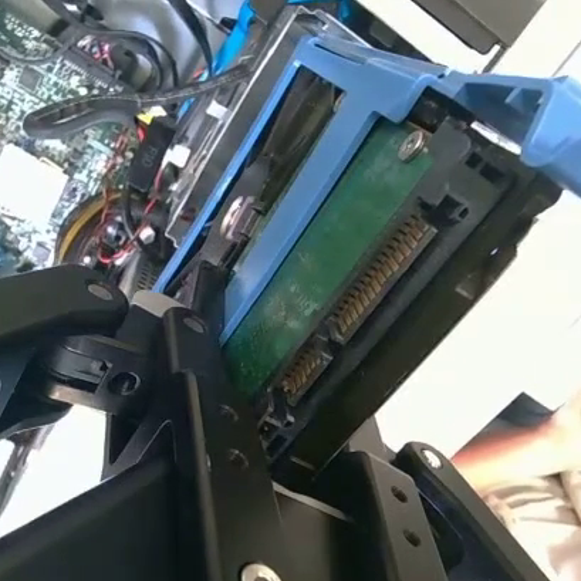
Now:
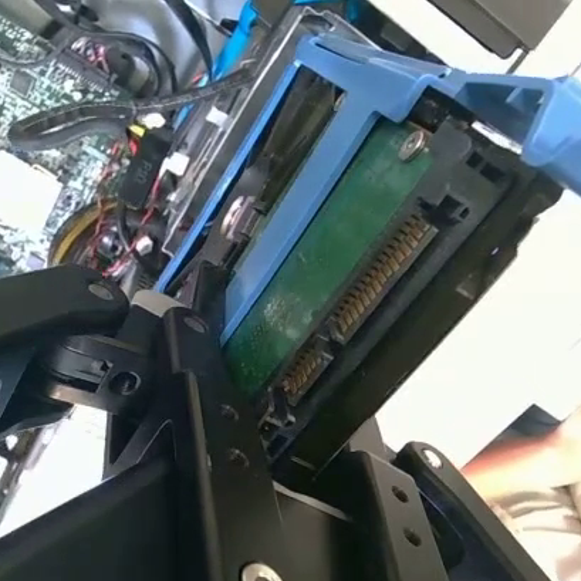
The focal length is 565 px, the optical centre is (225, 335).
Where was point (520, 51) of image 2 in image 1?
[498, 48]
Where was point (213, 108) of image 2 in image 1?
[213, 102]
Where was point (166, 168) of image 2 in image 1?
[168, 160]
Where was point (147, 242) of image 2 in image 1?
[149, 232]
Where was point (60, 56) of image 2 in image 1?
[66, 53]
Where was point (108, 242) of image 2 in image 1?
[112, 232]
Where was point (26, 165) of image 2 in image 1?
[33, 158]
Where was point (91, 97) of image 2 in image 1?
[96, 92]
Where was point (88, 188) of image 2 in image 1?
[93, 180]
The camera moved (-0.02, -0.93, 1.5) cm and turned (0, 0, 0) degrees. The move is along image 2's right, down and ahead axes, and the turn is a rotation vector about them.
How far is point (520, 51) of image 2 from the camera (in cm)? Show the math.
Same point in image 1: (498, 48)
Lens distortion: small
With the camera's turn undone = (498, 48) rotated by (0, 0, 0) degrees = (498, 48)
Disparity in x = 498 − 520 = -22 px
Pixels from centre = 498 − 225 = 273 px
Depth = (focal length × move right − pixels from centre × move ahead) / disparity = (565 × (-0.02) − 273 × 1.5) / (-22) = (-11.3 − 409.5) / (-22) = -420.8 / (-22) = 19.1 cm
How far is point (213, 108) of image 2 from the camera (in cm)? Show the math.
Same point in image 1: (213, 102)
Lens distortion: small
With the camera's turn undone = (213, 102) rotated by (0, 0, 0) degrees = (213, 102)
Disparity in y = 102 − 108 = -6 px, too small to triangulate
Depth ≈ 26.9 cm
